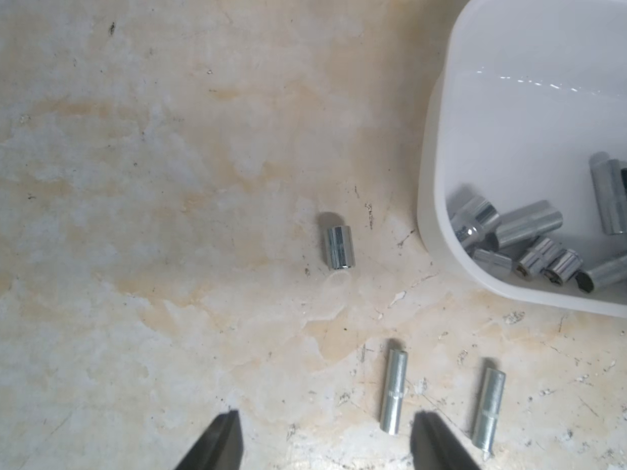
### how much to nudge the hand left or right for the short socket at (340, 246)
0.3 cm to the right

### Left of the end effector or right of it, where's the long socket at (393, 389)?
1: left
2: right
2: right

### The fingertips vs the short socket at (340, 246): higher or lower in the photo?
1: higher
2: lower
2: lower

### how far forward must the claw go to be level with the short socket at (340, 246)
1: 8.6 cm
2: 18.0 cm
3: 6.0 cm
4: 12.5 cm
4: 12.5 cm

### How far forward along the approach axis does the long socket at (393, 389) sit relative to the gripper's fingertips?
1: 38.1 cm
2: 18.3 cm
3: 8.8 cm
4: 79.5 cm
3: 8.8 cm

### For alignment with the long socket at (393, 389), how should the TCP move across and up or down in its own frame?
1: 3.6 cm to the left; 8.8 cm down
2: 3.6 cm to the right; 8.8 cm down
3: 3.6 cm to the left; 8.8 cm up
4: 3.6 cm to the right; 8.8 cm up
2: 3.6 cm to the right; 8.8 cm down

